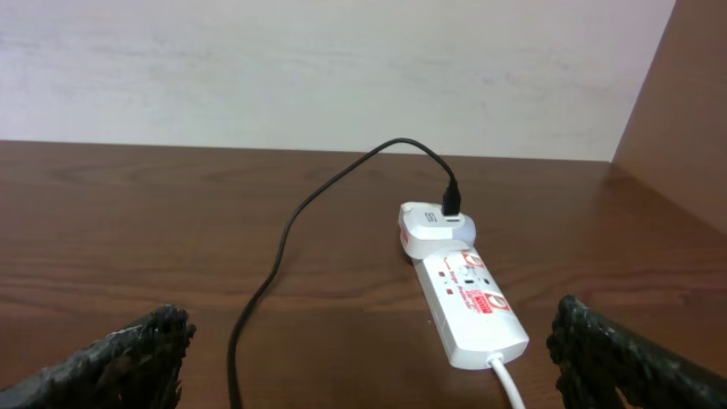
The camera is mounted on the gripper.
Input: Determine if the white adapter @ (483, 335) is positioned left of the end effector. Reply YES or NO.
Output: NO
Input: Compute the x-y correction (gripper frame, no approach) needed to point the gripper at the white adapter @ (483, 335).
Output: right: 0.092 metres, down: 0.134 metres
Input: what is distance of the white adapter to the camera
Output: 0.276 metres
